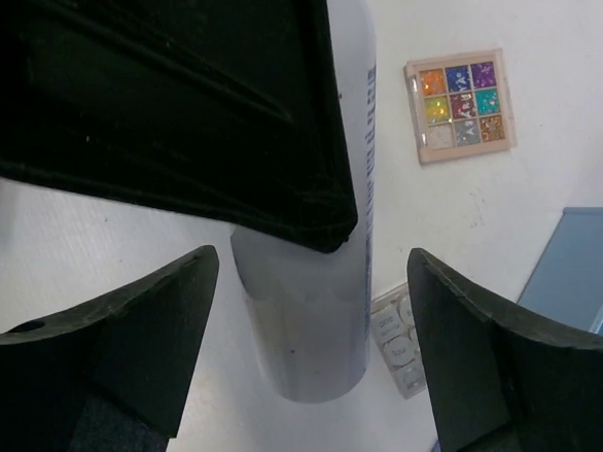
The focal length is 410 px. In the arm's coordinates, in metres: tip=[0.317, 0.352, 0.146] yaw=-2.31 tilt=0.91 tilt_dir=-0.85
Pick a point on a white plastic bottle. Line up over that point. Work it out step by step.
White plastic bottle: pixel (307, 296)
Going straight down, the gripper lands at: (310, 257)
Offset right in the picture ≈ -0.005 m
Offset up in the picture ≈ -0.007 m
Picture right, in the arm's axes = (cos(yaw), sin(yaw)) = (cos(-2.31), sin(-2.31)) = (-0.674, -0.739)
Picture up, in the arm's axes = (-sin(yaw), cos(yaw)) = (0.739, -0.674)
Move = offset right · picture right + offset up · picture up = -0.005 · (-0.674, -0.739) + (-0.007) · (0.739, -0.674) = (-0.002, 0.008) m
Target = tip + move = (0.317, 0.352) + (-0.002, 0.008) = (0.315, 0.360) m
Distance to move = √((-0.002)² + 0.008²) = 0.008 m
Already lined up (within 0.02 m)? 0.008 < 0.02, so yes
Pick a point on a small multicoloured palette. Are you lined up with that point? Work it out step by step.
Small multicoloured palette: pixel (457, 93)
Going straight down, the gripper lands at: (310, 257)
Offset right in the picture ≈ 0.115 m
Offset up in the picture ≈ 0.102 m
Picture right, in the arm's axes = (cos(yaw), sin(yaw)) = (cos(-2.31), sin(-2.31)) = (-0.674, -0.739)
Picture up, in the arm's axes = (-sin(yaw), cos(yaw)) = (0.739, -0.674)
Move = offset right · picture right + offset up · picture up = 0.115 · (-0.674, -0.739) + 0.102 · (0.739, -0.674) = (-0.002, -0.154) m
Target = tip + move = (0.317, 0.352) + (-0.002, -0.154) = (0.315, 0.198) m
Distance to move = √((-0.002)² + (-0.154)²) = 0.154 m
Lined up (within 0.02 m)? 0.154 ≥ 0.02, so no
